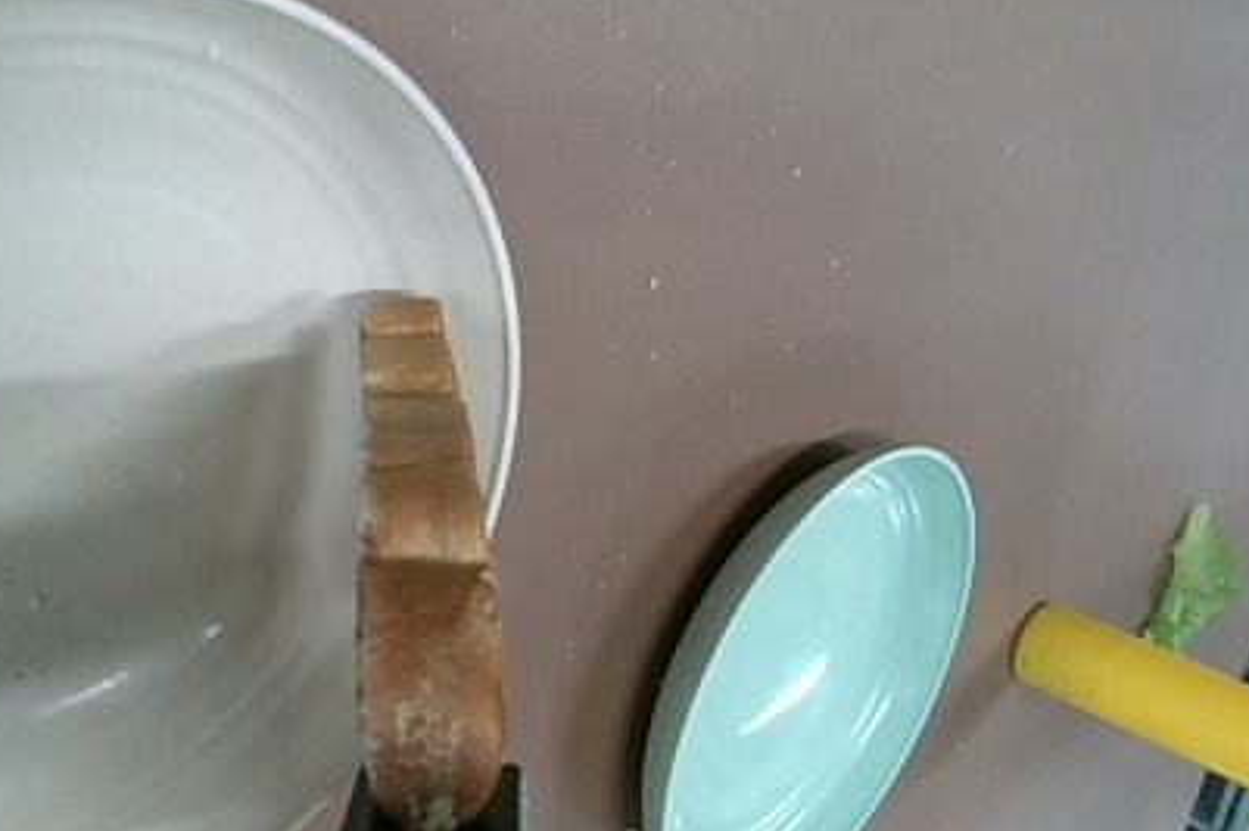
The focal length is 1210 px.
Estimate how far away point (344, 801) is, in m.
0.32
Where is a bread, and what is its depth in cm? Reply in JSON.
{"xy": [428, 627], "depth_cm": 14.2}
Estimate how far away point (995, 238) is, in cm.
50.7
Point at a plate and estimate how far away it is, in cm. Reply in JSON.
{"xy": [808, 661], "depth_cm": 49.1}
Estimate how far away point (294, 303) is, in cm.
25.9
